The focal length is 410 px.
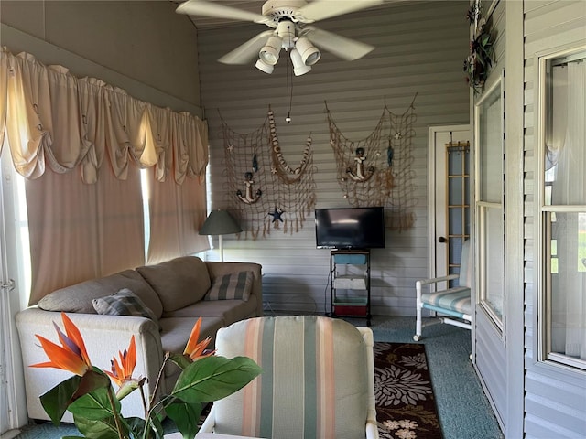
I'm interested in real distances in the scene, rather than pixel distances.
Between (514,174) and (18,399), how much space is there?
328 centimetres

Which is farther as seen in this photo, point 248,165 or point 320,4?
point 248,165

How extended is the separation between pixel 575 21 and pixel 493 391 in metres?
2.15

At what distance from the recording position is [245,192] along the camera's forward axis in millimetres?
5184

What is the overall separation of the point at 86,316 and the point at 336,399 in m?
1.84

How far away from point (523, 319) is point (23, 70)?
10.8ft

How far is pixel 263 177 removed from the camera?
16.9ft

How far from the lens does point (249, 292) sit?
4.17 metres

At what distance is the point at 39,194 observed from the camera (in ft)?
9.31

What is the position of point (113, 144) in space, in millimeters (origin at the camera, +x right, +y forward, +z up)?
(-1513, 3480, 631)

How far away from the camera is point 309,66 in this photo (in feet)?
8.50

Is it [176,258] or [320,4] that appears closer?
[320,4]

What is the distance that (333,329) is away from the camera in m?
1.48

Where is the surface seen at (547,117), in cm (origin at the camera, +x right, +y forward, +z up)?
(122, 197, 49)

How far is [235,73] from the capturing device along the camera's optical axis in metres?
5.16

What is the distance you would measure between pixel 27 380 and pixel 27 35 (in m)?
2.29

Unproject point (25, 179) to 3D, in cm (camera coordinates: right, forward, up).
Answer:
(-178, 273, 26)

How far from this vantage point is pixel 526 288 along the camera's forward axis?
2068 mm

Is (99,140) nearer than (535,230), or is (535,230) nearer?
(535,230)

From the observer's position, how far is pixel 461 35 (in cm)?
451

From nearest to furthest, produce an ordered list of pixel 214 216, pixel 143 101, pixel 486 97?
pixel 486 97 → pixel 143 101 → pixel 214 216

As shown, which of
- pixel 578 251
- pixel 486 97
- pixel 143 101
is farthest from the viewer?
pixel 143 101

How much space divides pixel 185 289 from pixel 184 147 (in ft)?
5.45
